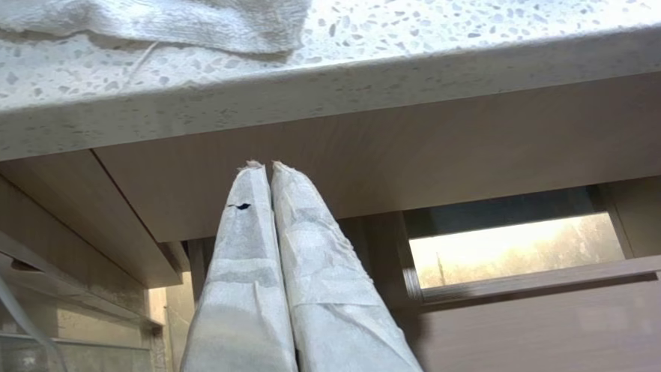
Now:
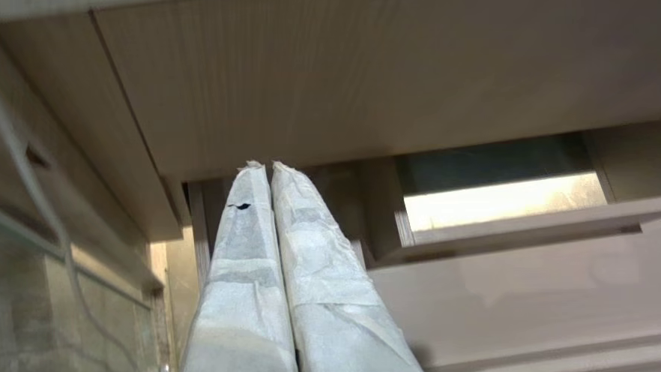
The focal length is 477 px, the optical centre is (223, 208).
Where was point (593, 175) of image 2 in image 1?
[605, 216]
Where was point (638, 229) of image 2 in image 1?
[653, 277]
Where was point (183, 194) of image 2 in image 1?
[181, 247]
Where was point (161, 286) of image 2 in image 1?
[160, 326]
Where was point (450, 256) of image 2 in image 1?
[459, 304]
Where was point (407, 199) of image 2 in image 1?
[413, 242]
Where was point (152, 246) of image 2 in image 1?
[150, 291]
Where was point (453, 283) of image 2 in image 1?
[462, 334]
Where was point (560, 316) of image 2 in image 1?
[573, 368]
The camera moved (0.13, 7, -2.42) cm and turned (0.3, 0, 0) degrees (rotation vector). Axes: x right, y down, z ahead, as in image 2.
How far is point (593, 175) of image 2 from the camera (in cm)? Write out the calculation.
Same point in image 1: (605, 216)
Lens distortion: too large to triangulate
Depth ≈ 75.0 cm
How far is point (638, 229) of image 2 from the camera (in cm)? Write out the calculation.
Same point in image 1: (653, 277)
Lens distortion: too large to triangulate
Depth ≈ 71.2 cm
